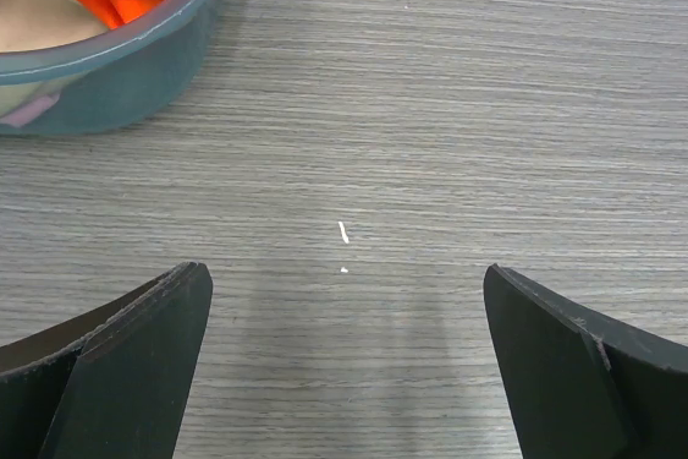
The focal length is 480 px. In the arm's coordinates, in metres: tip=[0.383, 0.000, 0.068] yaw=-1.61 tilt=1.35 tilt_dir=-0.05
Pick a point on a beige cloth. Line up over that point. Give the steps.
Beige cloth: at (16, 4)
Spot straight below the gripper: (341, 324)
Gap right in the image ≈ -0.142 m
Gap up in the image ≈ 0.123 m
Image right, in the arm's axes = (cos(yaw), sin(yaw)) = (cos(-1.61), sin(-1.61)) = (-0.039, -0.999)
Image up, in the arm's axes = (-sin(yaw), cos(yaw)) = (0.999, -0.039)
Move = gap right * image right + gap up * image up = -0.142 * (-0.039, -0.999) + 0.123 * (0.999, -0.039) = (0.128, 0.137) m
Target = tip + move = (0.383, 0.000) + (0.128, 0.137) = (0.511, 0.137) m
Length of the move = sqrt(0.128^2 + 0.137^2) = 0.187 m
Lined up before moving (within 0.02 m)? 0.187 >= 0.02, so no
